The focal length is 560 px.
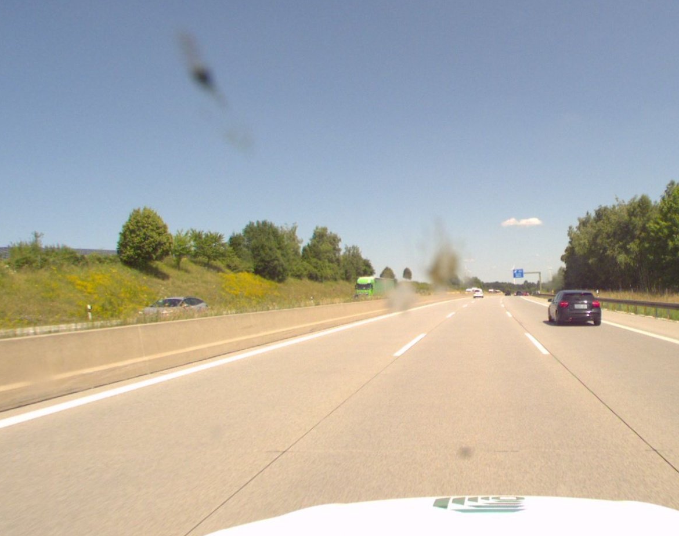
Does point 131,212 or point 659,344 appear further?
point 131,212

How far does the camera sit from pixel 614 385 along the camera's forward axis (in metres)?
7.88

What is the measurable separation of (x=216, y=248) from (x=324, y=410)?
253ft

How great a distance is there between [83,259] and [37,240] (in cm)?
541

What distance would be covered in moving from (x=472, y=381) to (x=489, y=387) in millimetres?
594

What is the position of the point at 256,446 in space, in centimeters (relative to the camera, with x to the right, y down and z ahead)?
(-74, 173, 579)

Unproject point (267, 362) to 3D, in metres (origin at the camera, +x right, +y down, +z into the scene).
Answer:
(-1.37, 1.99, 12.61)

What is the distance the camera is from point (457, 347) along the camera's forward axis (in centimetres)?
1430

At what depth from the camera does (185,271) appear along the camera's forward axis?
255ft

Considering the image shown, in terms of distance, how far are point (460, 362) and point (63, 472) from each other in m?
7.49

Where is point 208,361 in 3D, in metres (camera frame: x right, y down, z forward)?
(-2.64, 2.02, 13.13)

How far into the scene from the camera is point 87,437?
21.9 feet

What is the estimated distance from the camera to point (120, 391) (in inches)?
380

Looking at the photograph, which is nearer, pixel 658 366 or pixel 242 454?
pixel 242 454

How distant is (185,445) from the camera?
5.96m

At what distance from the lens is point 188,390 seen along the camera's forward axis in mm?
9440

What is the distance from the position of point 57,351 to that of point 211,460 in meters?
5.08

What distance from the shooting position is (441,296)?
72.2 meters

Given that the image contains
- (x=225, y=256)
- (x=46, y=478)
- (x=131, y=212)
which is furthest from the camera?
(x=225, y=256)

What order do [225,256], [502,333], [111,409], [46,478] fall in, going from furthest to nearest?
1. [225,256]
2. [502,333]
3. [111,409]
4. [46,478]

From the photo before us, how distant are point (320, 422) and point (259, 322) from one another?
10.5 meters

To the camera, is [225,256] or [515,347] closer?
[515,347]

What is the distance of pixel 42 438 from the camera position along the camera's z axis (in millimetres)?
6759
